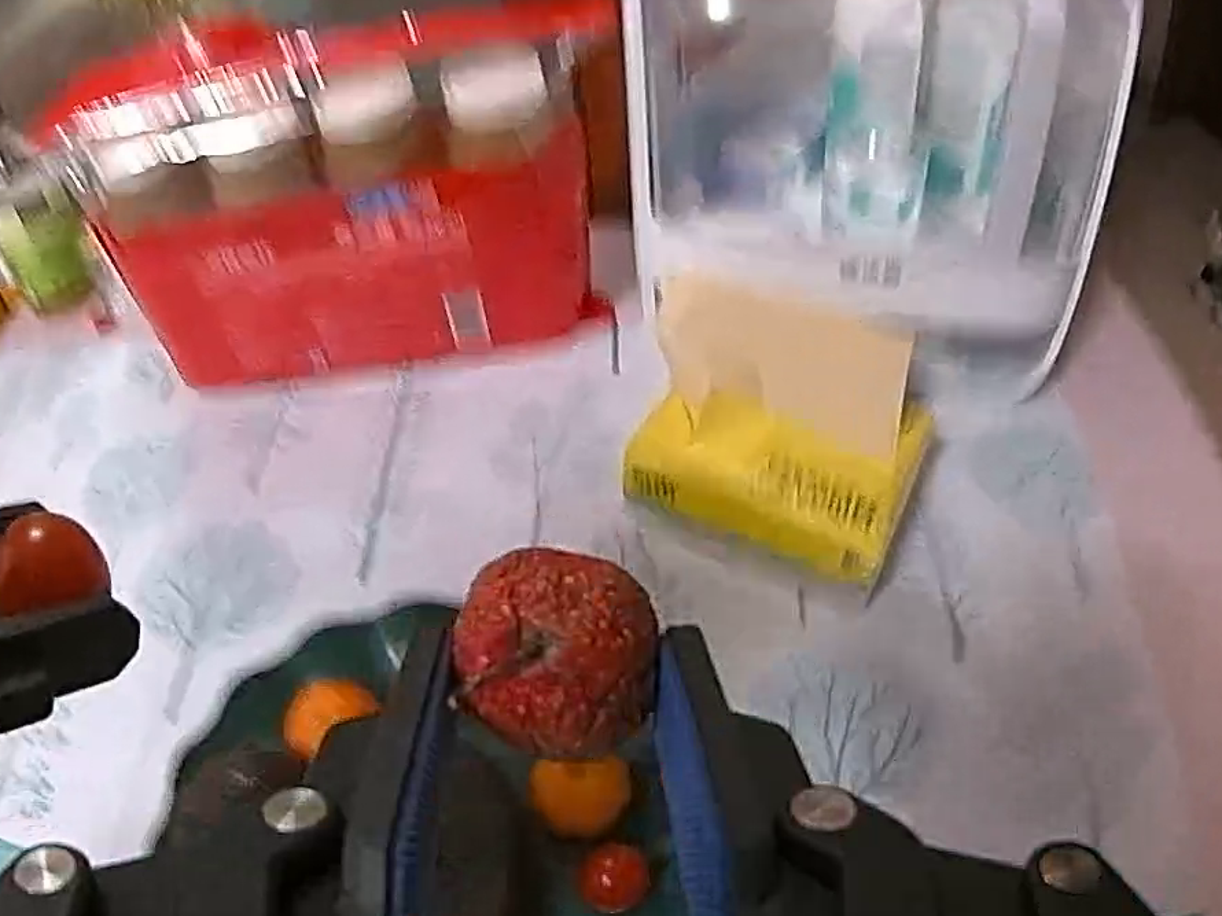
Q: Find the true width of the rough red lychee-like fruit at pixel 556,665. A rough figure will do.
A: Approx. 3 centimeters
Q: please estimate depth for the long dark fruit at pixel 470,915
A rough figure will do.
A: Approx. 26 centimeters
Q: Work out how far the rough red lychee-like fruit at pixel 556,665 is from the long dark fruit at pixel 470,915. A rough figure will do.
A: Approx. 22 centimeters
